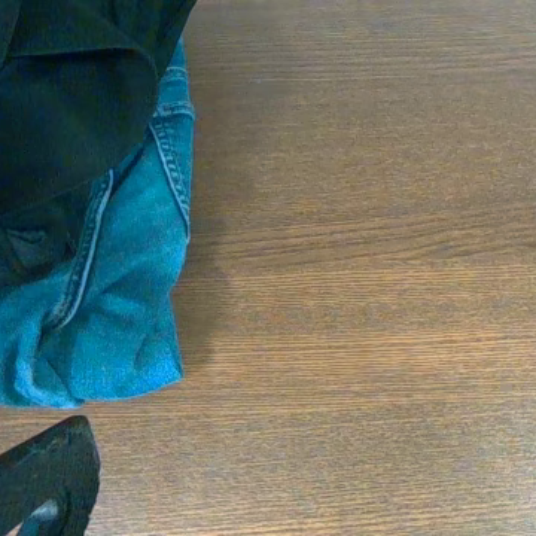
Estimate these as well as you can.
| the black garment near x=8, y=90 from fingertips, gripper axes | Left by 6 in, up by 2 in, forward by 7 in |
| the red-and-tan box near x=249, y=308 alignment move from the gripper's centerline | No red-and-tan box visible |
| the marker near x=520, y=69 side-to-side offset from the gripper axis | Not in the image |
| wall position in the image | Can't see any wall |
